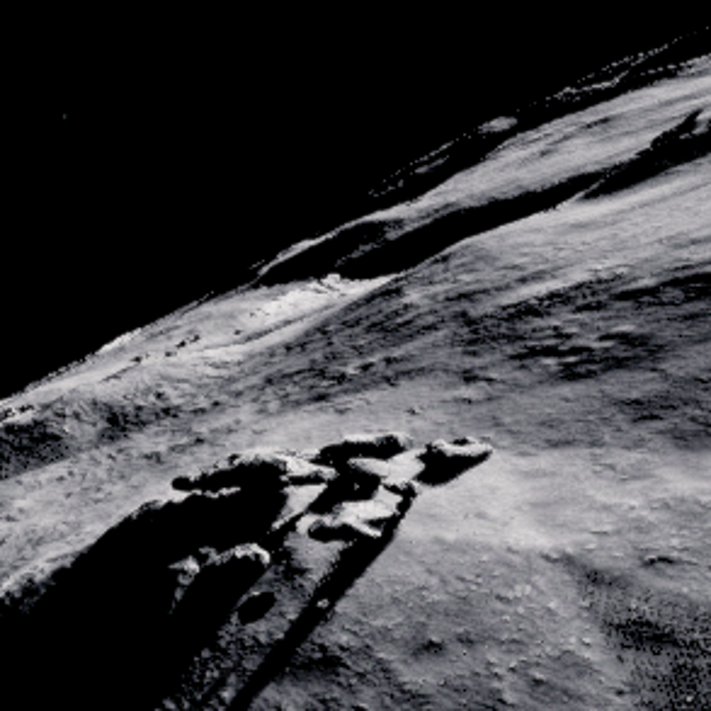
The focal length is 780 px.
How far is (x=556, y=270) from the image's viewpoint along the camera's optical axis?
2510 centimetres

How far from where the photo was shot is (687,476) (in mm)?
10981

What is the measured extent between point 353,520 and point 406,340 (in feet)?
49.2

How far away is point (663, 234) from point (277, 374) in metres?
14.9

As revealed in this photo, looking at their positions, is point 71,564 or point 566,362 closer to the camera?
point 71,564

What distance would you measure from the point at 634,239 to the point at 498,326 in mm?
6417

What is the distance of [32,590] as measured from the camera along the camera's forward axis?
564 inches

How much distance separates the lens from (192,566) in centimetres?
1139

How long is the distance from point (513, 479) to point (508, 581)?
2.88 m

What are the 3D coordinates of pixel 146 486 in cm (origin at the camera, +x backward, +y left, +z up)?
(-2229, 620, -384)

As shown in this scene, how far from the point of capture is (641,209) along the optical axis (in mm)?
29840

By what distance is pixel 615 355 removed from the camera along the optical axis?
52.6ft

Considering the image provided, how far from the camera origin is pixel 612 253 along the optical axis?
79.5 feet

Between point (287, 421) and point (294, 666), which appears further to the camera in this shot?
point (287, 421)

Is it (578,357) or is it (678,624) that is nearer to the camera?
(678,624)

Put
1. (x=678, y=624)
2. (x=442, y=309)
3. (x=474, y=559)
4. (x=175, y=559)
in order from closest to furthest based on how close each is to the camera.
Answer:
(x=678, y=624) → (x=474, y=559) → (x=175, y=559) → (x=442, y=309)

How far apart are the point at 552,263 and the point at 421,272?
1029 centimetres

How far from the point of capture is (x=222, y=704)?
9518mm

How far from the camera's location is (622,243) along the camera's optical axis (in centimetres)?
2490

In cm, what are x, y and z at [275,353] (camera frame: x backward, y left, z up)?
(-3828, 412, 13)

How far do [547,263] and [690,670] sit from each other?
19.9 meters

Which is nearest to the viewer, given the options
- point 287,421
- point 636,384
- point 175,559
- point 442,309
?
point 175,559

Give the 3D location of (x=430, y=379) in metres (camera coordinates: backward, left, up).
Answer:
(-19.56, -1.76, -0.59)
